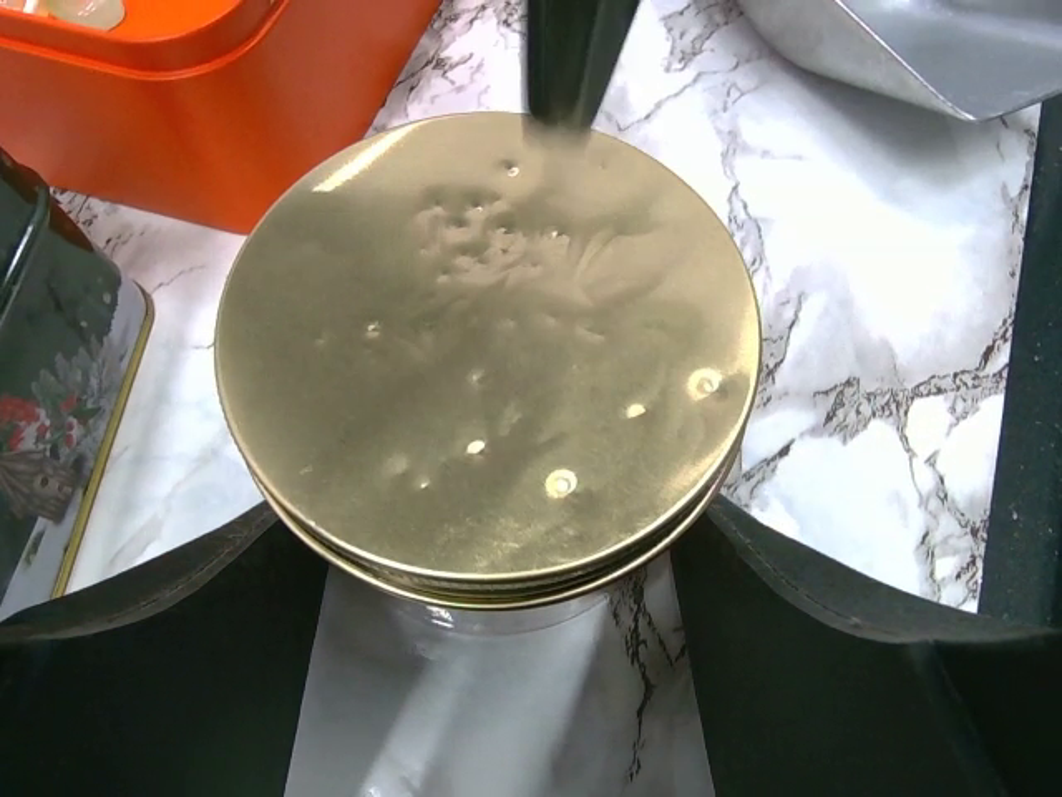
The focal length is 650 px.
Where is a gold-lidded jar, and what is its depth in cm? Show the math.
Pixel: (488, 347)
Edges: (223, 302), (746, 420)
Span in the image = √((746 − 223)² + (420 − 302)²) = 536 px
True span ≈ 7.6 cm
Distance from the camera = focal length × true span ÷ span in the image = 650 × 7.6 ÷ 536 = 9.2 cm
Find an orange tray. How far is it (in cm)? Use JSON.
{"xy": [189, 112], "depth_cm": 14.8}
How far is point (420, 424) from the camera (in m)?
0.09
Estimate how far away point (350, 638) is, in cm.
14.1
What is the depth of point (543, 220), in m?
0.10
